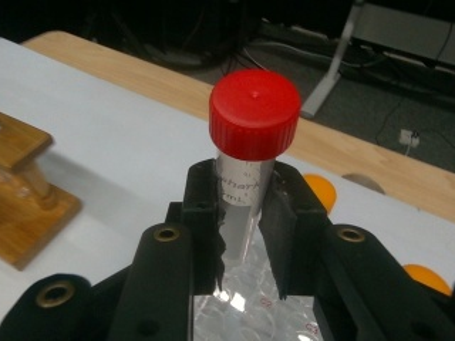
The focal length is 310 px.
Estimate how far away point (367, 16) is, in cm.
135.9
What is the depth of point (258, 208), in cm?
9.4
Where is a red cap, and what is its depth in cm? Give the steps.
Position in the image: (255, 98)
Edge pixels: (252, 160), (257, 71)
Size in pixels = √((257 - 252)² + (160 - 71)²) = 89 px
Actual size ≈ 2.1 cm
Depth = focal length × actual size / size in pixels = 310 × 2.1 / 89 = 7.3 cm
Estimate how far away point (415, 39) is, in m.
1.325
